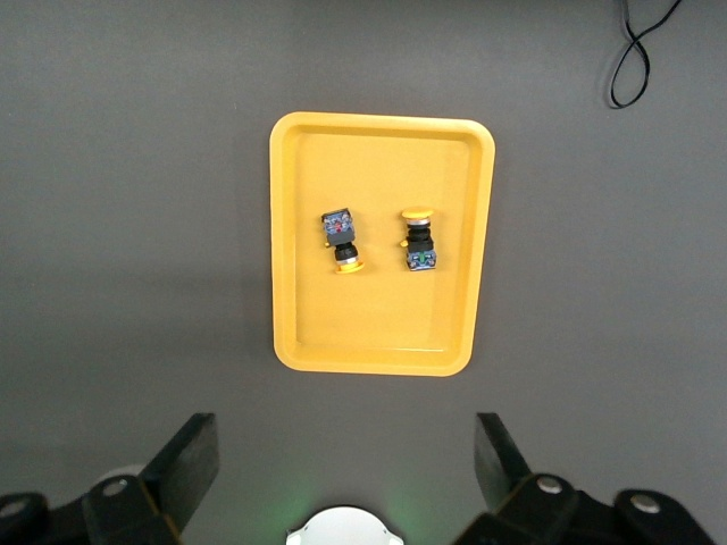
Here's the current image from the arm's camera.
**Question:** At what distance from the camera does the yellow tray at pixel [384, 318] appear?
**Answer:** Approximately 60.5 centimeters.

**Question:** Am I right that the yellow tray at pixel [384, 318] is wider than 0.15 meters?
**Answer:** Yes.

